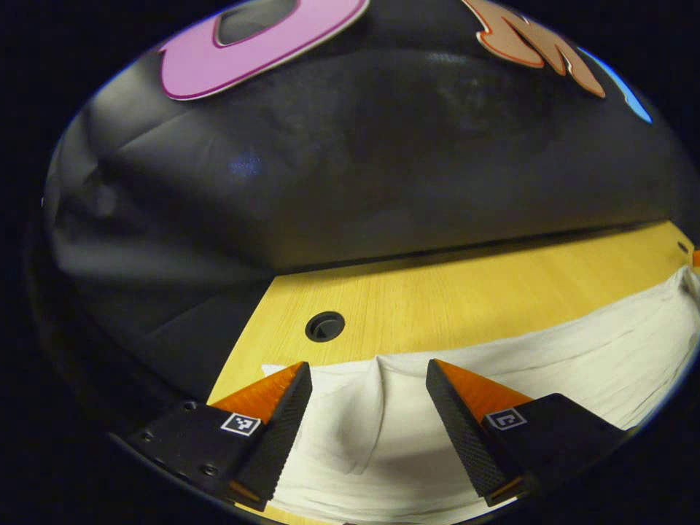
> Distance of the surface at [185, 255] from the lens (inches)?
approx. 14.9 in
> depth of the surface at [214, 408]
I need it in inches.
approx. 2.8 in
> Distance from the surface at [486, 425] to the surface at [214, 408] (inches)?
approx. 4.6 in
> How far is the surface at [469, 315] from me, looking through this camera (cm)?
approx. 25.3 cm
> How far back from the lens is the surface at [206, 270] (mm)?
approx. 417 mm
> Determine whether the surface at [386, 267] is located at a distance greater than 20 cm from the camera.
yes
